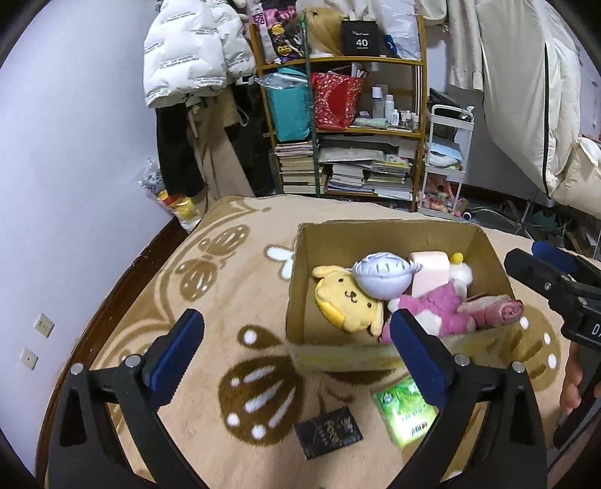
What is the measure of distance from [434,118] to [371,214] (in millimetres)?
619

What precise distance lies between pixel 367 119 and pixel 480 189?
854 mm

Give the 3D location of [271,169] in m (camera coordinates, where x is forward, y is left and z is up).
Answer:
(1.104, 0.125, 0.376)

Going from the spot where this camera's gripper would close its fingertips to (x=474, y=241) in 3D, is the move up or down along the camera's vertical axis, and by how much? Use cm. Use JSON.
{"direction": "up", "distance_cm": 4.0}

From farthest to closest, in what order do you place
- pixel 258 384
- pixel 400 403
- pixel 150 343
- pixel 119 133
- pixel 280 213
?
pixel 119 133, pixel 280 213, pixel 150 343, pixel 258 384, pixel 400 403

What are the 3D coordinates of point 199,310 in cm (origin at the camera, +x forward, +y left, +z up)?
(32.6, 15.0, -9.9)

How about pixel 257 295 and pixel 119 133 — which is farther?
pixel 119 133

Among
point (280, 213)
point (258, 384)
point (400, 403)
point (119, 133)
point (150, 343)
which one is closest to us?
point (400, 403)

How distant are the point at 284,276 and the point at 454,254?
0.26 metres

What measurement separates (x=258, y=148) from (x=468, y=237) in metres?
1.05

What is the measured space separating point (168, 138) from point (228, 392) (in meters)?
0.96

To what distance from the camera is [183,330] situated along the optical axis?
8.6 cm

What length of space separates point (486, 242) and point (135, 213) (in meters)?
1.27

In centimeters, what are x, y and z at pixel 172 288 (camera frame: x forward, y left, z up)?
(38.7, 23.4, -8.0)

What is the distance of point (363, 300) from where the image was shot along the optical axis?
26.0 centimetres

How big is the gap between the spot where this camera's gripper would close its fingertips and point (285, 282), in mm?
217

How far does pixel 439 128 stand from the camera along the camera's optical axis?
34.68 inches

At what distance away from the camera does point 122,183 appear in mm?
833

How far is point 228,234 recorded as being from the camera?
47.6 cm

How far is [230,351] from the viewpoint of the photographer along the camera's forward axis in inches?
10.85

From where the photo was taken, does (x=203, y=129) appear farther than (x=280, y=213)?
Yes

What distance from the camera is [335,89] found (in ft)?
2.51

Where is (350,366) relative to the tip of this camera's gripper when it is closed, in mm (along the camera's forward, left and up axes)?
(89, -57, -95)

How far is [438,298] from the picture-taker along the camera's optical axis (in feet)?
0.64

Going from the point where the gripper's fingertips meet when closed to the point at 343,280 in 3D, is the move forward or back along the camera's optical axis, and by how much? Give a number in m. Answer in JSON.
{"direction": "forward", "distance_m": 0.148}

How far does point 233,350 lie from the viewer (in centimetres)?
27.6
